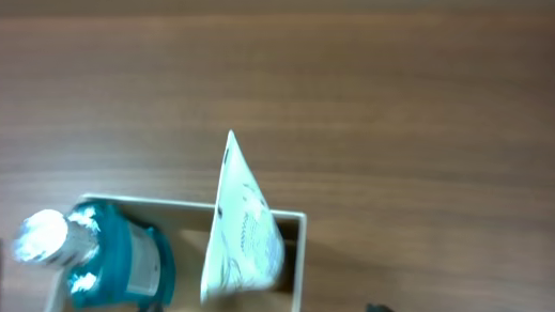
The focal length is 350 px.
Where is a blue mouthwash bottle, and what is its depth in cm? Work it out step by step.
Pixel: (111, 250)
Edges: (92, 201), (96, 305)
Size in pixels = sqrt((96 - 92)^2 + (305 - 201)^2) = 104 px
Physical size ≈ 7.3 cm
Distance from the camera = focal length * physical size / size in pixels = 350 * 7.3 / 104 = 24.6 cm
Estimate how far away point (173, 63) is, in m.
0.45
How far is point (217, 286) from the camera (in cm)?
16.5
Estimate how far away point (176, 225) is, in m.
0.35
